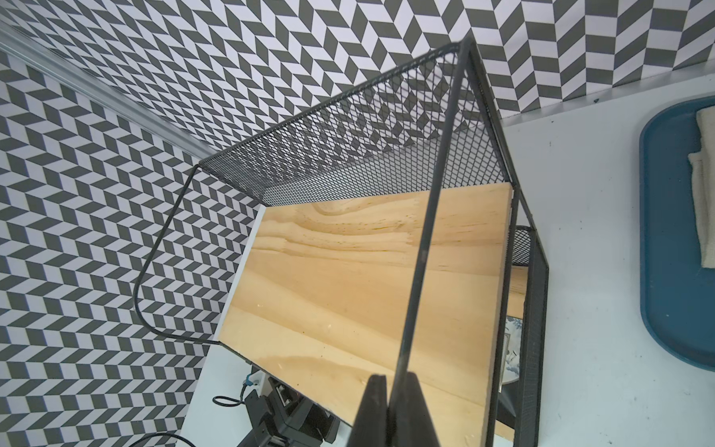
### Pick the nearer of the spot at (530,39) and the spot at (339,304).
The spot at (339,304).

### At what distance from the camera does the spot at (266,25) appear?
36.4 centimeters.

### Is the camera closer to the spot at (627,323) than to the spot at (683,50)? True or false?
True.

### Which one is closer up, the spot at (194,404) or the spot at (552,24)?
The spot at (552,24).

